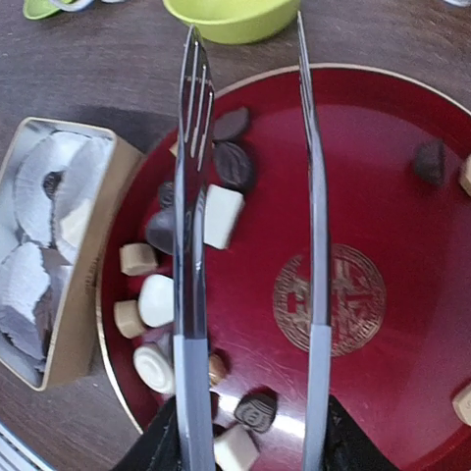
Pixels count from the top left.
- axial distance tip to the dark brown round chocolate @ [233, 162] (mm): 147
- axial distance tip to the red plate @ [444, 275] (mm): 95
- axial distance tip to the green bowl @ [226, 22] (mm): 170
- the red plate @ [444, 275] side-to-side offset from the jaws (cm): 12 right
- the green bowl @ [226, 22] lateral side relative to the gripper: left
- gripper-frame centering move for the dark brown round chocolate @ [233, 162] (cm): 1 left, then 4 up
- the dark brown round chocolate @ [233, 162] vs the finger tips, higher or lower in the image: higher
